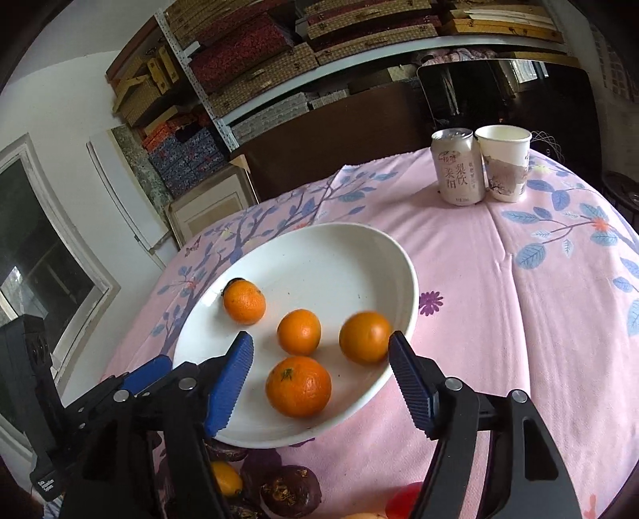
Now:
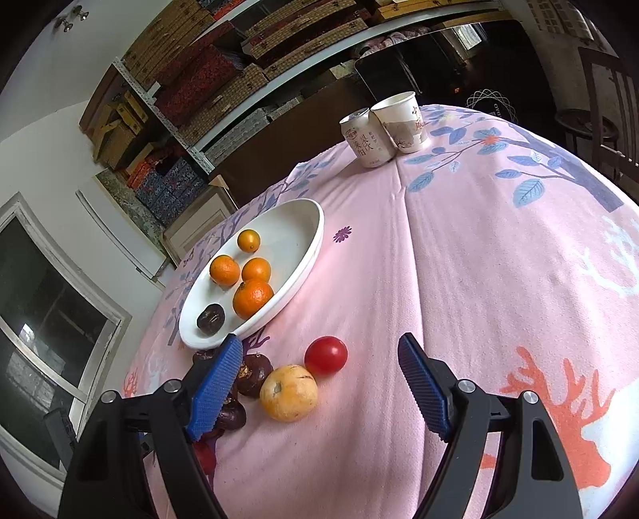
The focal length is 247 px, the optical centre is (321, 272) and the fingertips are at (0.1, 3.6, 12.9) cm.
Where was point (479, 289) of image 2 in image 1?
[588, 436]
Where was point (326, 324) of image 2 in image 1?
[407, 447]
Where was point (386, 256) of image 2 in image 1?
[497, 364]
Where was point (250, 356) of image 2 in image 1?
[290, 466]
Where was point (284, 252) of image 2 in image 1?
[339, 302]
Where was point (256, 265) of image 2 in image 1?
[302, 324]
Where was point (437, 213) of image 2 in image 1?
[557, 315]
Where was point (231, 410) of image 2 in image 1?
out of view
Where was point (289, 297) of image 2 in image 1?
[361, 401]
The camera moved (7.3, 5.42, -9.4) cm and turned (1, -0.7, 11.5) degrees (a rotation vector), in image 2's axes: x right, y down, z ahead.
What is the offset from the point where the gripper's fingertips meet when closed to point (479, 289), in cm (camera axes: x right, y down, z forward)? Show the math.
Same point in image 1: (588, 436)
Lens distortion: too large to triangulate
Depth ≈ 14.0 cm
Right of the camera ≈ 10.6 cm
Down from the camera ≈ 1.1 cm
From the fingertips = (right, down, depth) - fingertips = (10.6, 1.1, 14.0) - (0.1, 3.6, 12.9) = (10.5, -2.5, 1.1) cm
Between the fingers? no
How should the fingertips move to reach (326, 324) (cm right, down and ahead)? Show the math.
Same point in image 1: (407, 447)
Lens distortion: too large to triangulate
Depth ≈ 21.1 cm
Right of the camera ≈ 0.4 cm
Down from the camera ≈ 4.6 cm
From the fingertips = (right, down, depth) - fingertips = (0.4, 4.6, 21.1) - (0.1, 3.6, 12.9) = (0.3, 1.0, 8.2) cm
Between the fingers? no
